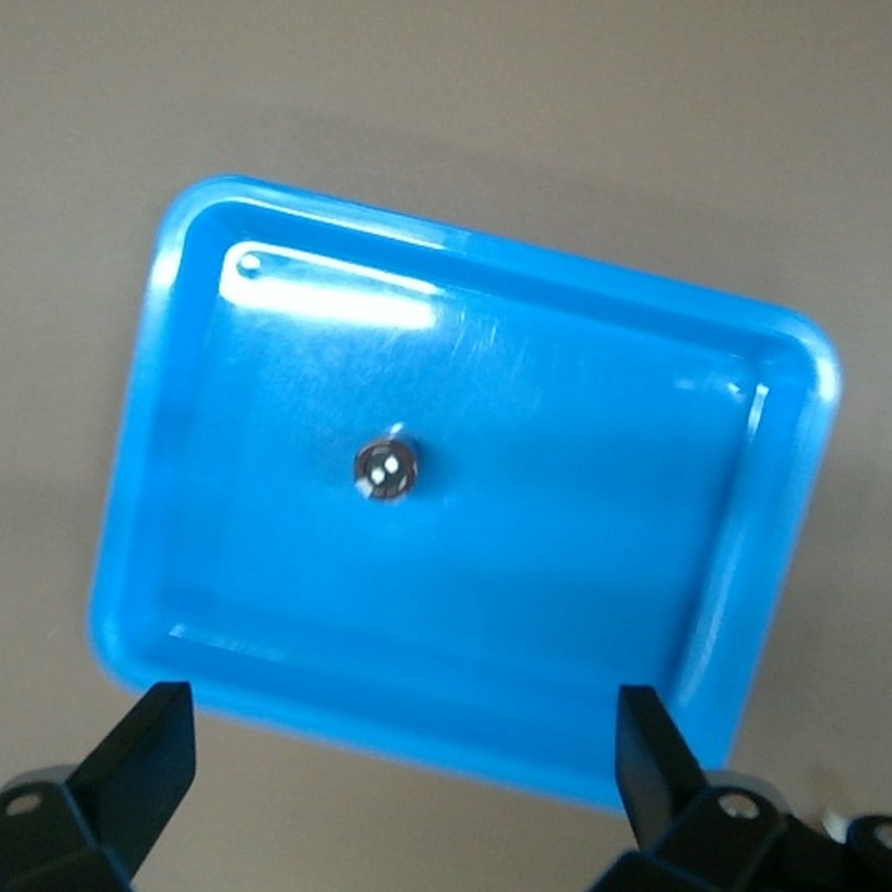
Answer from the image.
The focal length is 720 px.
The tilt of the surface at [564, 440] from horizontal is 0 degrees.
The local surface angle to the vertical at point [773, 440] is 27 degrees.
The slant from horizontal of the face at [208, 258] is 69 degrees.
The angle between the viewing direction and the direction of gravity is 6 degrees.
